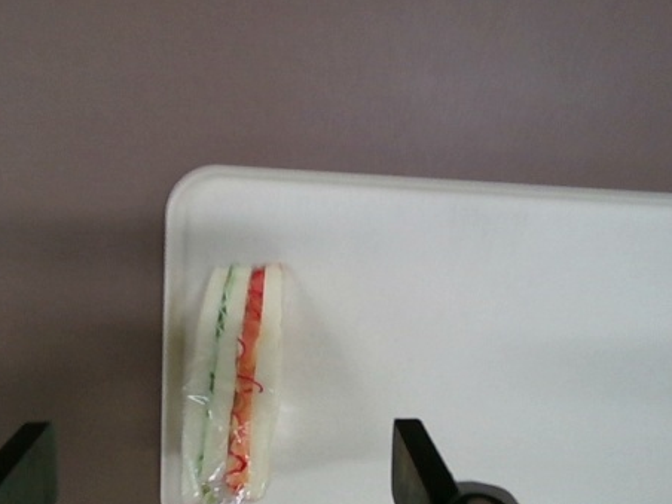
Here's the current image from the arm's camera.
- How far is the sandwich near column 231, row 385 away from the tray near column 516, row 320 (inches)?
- 7.5 inches
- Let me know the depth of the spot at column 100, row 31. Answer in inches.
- I'd say 13.8 inches.
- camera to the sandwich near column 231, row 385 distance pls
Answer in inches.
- Roughly 14.5 inches.
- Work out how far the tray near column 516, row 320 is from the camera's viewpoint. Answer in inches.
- The tray near column 516, row 320 sits about 15.2 inches away.
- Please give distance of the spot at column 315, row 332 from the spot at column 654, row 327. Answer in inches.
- Straight line: 8.7 inches.
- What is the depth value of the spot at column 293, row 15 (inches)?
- About 13.8 inches from the camera.
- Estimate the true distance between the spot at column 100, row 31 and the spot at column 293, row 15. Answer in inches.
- approx 4.8 inches
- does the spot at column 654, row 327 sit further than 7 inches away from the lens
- yes
